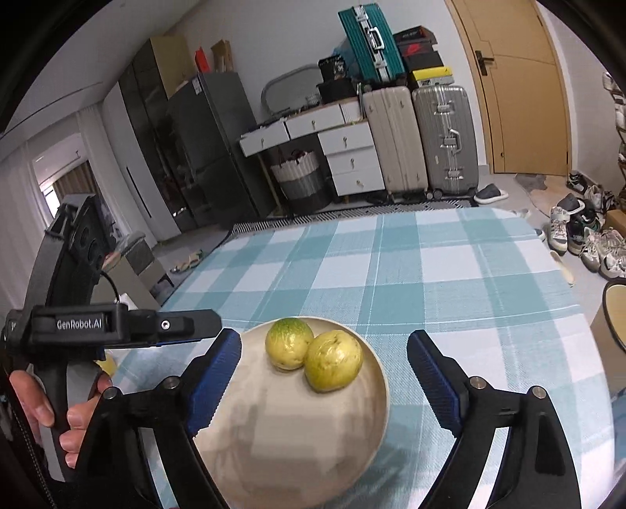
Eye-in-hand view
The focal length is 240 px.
Straight-line distance, point (268,374) to point (160,171)? Give it in centimeters. -> 277.6
What distance separates point (213,363) from point (339,75)? Give it in centimeters. -> 165.1
Along the viewing direction, how far away is point (310,340)? Give it in centimeters. -> 21.3
Answer this for the image: point (268,374) closer to the camera than point (160,171)? (yes/no) -> Yes
point (252,469) further from lens than point (339,75)
(yes/no) -> No
What's the depth of point (494,123) in this frame? Give it in centimeters. -> 126.4
Say whether point (213,363) is located less than 20 cm from the camera that shot this. (yes/no) -> Yes
